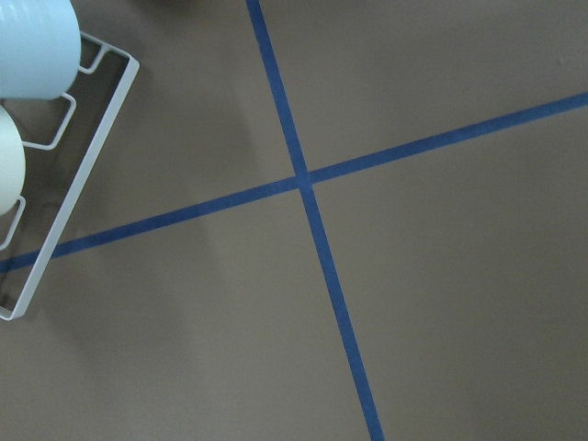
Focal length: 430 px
Question: Could you work out the distance between the surface at 209,218 and the surface at 261,294? A rough figure will do.
Answer: 7 centimetres

Question: Please give distance of the surface at 149,333 from the surface at 44,174. A rough figure will do.
Answer: 15 centimetres

Question: How long would a straight line from the surface at 310,63 to the surface at 483,190 be? A rough figure will do.
Answer: 16 centimetres

Question: What's the distance to the surface at 149,333 from the camera position? A rough figure will do.
Answer: 33 centimetres

Question: the camera and the surface at 209,218 more than 60 centimetres apart? Write 1 for yes and 0 for no.
Answer: 0

Question: From the camera, how far is the surface at 483,190? A rough figure will do.
Answer: 31 centimetres

Question: How far off is the surface at 44,174 from whoever took this picture? A rough figure will do.
Answer: 33 centimetres

